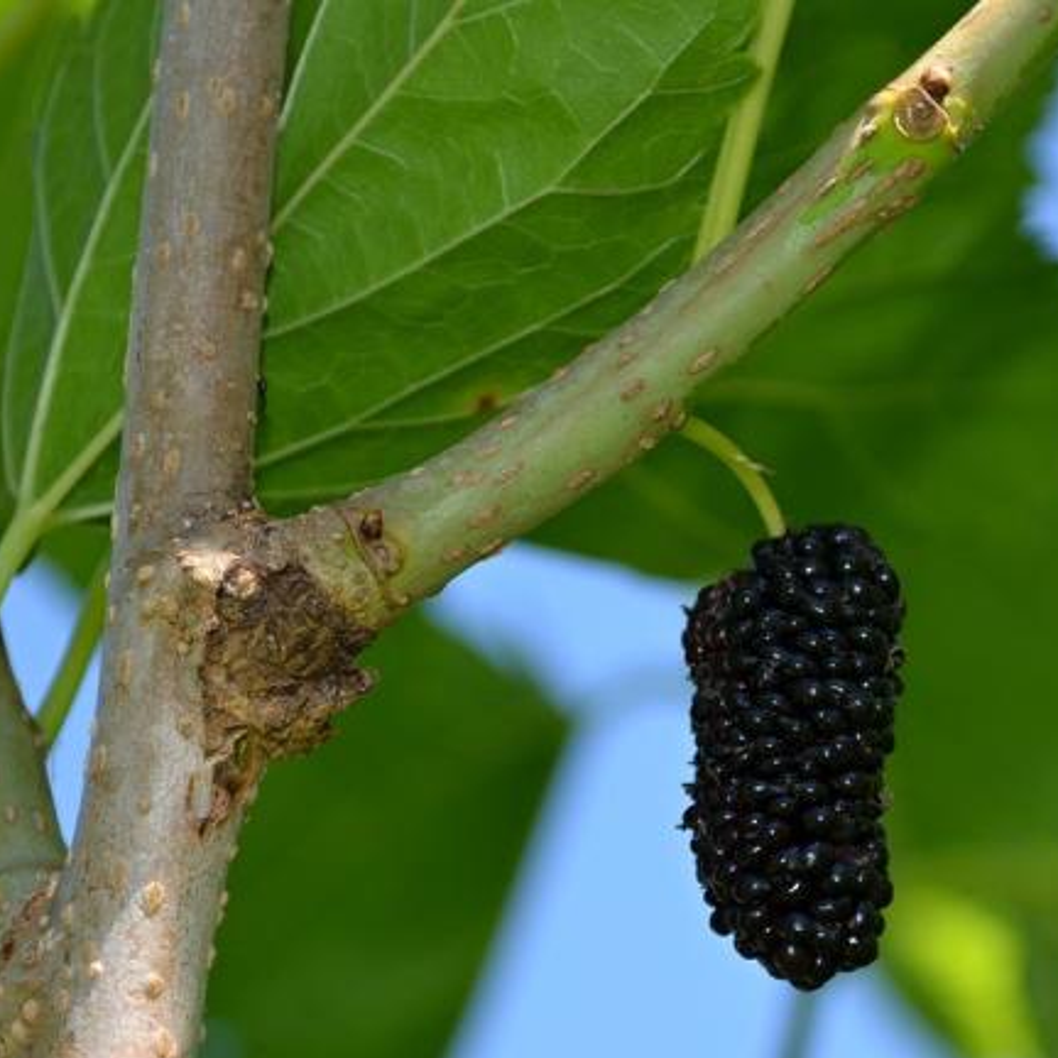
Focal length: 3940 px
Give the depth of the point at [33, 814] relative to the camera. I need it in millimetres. 210 millimetres
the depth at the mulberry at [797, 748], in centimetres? 21 centimetres
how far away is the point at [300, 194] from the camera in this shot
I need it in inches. 9 inches
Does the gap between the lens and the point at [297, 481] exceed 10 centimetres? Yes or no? yes
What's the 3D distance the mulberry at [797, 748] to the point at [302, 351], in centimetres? 4 centimetres
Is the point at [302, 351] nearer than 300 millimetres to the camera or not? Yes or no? yes
